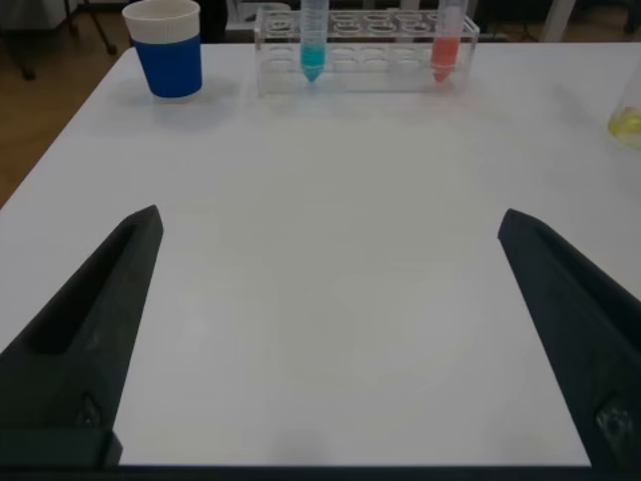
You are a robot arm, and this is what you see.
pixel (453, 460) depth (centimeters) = 22
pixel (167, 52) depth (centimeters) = 43
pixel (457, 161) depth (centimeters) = 41
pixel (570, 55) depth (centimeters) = 60
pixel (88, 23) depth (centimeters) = 281
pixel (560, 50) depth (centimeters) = 61
